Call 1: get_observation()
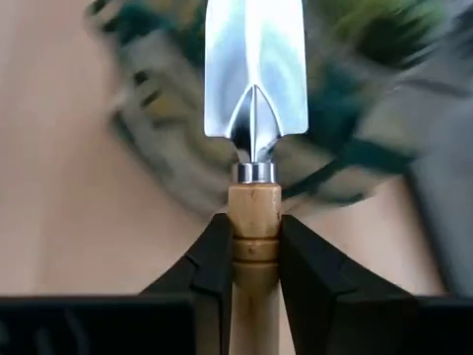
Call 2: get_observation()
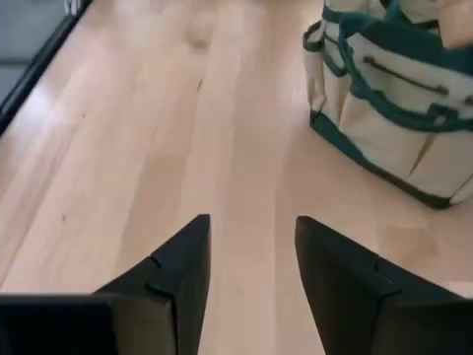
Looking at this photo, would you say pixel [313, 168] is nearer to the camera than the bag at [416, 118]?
no

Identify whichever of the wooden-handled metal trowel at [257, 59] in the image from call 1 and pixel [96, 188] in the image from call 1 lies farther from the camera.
pixel [96, 188] in the image from call 1

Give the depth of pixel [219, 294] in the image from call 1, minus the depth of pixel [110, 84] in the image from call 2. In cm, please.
-36.1 cm

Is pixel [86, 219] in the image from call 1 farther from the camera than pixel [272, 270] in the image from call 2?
no

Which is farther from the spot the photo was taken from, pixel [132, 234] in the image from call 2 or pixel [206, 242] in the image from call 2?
pixel [132, 234] in the image from call 2

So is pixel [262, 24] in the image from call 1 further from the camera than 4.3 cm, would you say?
yes

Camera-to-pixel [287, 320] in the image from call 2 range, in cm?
25.0 cm

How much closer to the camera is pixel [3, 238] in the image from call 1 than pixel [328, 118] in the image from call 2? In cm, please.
14.7 cm

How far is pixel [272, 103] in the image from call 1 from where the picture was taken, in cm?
10.6 cm

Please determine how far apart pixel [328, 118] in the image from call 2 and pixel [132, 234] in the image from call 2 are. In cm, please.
23.5 cm

